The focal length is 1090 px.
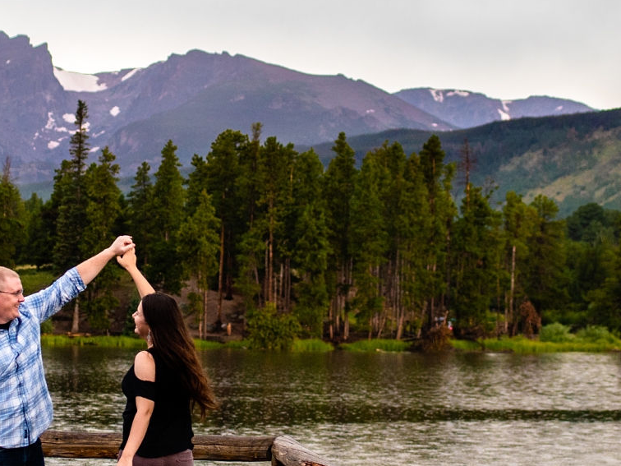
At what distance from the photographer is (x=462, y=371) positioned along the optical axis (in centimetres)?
6418

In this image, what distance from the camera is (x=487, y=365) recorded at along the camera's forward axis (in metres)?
70.8

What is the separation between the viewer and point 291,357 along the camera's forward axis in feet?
237

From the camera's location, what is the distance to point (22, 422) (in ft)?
23.5

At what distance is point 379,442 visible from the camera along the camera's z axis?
3020 centimetres

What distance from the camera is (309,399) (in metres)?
41.3

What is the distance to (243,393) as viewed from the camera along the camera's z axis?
42994 millimetres

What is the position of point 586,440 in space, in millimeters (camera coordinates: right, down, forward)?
(8193, 6203, 32972)

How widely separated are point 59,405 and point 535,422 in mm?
16012

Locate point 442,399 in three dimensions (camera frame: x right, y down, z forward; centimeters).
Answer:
(538, 686, 4513)

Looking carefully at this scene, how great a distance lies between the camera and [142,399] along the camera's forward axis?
703 centimetres

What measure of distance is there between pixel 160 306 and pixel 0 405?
126cm

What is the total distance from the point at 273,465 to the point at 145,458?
263 cm

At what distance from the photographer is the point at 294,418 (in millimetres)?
34548

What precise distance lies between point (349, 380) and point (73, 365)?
14875mm

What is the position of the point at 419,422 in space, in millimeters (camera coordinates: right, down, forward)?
(3549, 6245, 36043)
